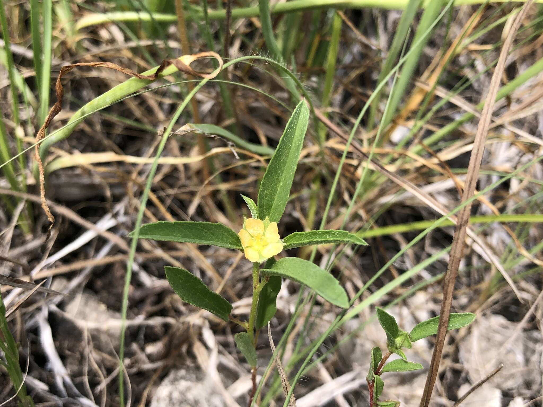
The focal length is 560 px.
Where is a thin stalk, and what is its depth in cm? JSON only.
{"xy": [253, 300], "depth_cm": 17.8}
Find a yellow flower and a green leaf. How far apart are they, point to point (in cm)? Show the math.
Yellow flower: at (260, 239), depth ≈ 17.3 cm
Green leaf: at (283, 166), depth ≈ 17.8 cm
Offset in the image plane ≈ 2.4 cm
Depth offset = 17.8 - 17.3 = 0.5 cm
Distance = sqrt(offset in the image plane^2 + depth offset^2) = sqrt(2.4^2 + 0.5^2) = 2.5 cm
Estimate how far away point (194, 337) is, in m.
0.251
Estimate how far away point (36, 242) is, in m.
0.260
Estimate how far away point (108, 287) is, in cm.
26.6
